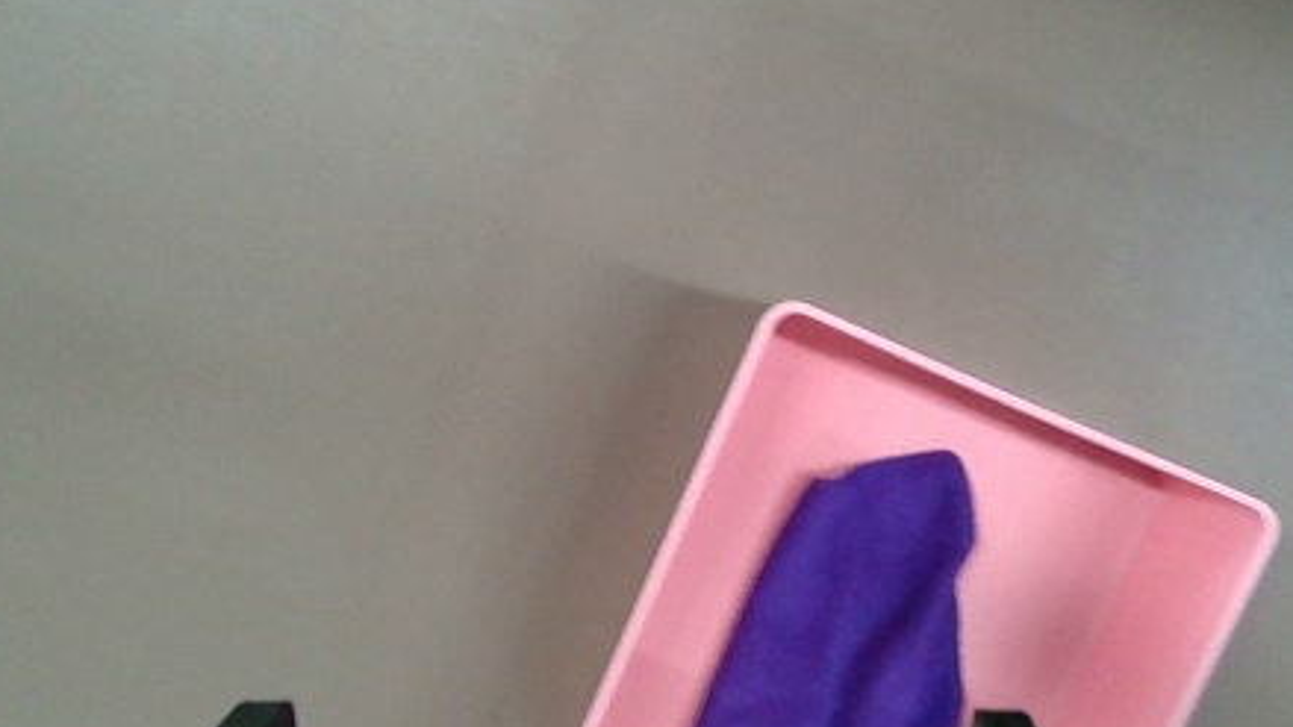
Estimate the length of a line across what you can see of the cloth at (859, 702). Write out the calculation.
Real span ≈ 13.1 cm
Edge pixels: (706, 705), (962, 701)
Span in the image = √((962 − 706)² + (705 − 701)²) = 256 px
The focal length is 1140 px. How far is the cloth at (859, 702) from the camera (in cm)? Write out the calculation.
Distance = focal length × real span ÷ span in the image = 1140 × 13.1 ÷ 256 = 58.3 cm
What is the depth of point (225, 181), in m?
0.571
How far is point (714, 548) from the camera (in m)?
0.591
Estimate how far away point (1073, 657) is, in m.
0.591
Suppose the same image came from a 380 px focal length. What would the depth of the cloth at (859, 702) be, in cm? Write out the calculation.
Distance = focal length × real span ÷ span in the image = 380 × 13.1 ÷ 256 = 19.4 cm
